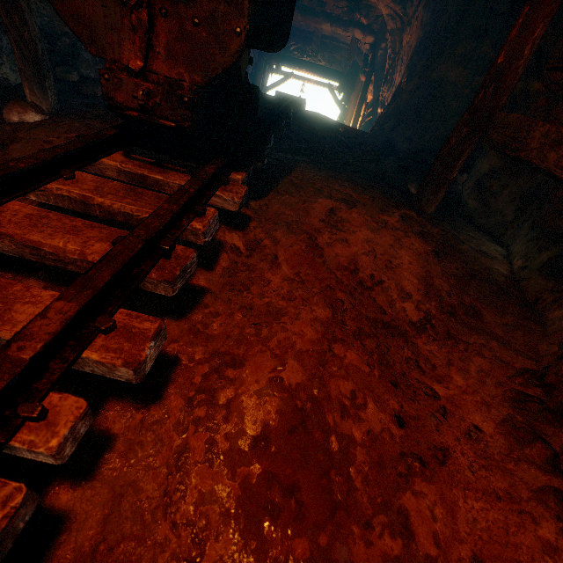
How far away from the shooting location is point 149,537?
2.38ft

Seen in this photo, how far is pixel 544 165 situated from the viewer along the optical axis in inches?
67.6

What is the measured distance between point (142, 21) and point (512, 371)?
7.95 feet

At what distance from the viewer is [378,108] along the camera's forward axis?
8680 mm

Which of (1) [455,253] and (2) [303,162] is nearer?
(1) [455,253]

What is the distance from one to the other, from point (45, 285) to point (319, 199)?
6.56ft

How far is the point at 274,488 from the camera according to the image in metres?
0.83

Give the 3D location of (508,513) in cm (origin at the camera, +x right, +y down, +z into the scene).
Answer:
(70, 72, 87)

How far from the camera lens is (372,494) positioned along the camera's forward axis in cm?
89

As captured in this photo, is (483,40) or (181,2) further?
(483,40)

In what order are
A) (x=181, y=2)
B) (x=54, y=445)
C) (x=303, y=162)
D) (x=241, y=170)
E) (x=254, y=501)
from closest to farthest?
(x=54, y=445) < (x=254, y=501) < (x=181, y=2) < (x=241, y=170) < (x=303, y=162)

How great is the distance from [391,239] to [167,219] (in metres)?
1.68

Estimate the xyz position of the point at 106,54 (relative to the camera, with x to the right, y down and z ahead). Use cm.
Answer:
(-90, -117, 145)

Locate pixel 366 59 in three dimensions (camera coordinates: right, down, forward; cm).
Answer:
(296, -774, 980)

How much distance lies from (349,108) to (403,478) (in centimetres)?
1376

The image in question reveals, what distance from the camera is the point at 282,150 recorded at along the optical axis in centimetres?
401

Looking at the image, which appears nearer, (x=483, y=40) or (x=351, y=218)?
(x=351, y=218)

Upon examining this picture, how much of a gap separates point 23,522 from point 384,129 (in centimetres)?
651

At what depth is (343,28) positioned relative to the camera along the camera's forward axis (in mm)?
8758

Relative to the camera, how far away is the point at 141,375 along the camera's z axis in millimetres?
854

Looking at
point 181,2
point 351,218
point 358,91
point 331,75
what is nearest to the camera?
point 181,2

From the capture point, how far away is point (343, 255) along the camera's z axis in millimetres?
1951

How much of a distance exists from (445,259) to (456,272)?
14 centimetres
